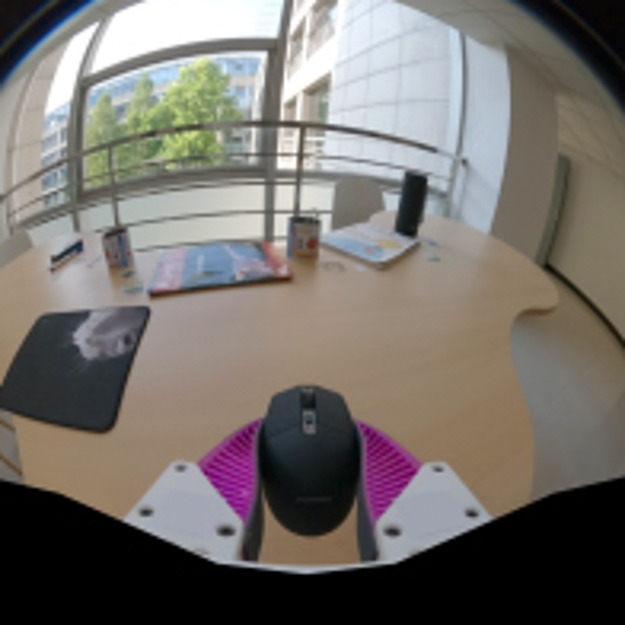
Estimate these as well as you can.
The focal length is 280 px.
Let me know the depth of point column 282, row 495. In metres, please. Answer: 0.101 metres.
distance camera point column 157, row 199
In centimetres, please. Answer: 158.1 centimetres.
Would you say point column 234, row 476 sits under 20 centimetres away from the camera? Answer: Yes.
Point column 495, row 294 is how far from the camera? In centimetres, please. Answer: 58.9 centimetres.
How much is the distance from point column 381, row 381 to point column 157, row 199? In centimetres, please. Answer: 189.5 centimetres.
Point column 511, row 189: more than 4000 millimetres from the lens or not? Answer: No.
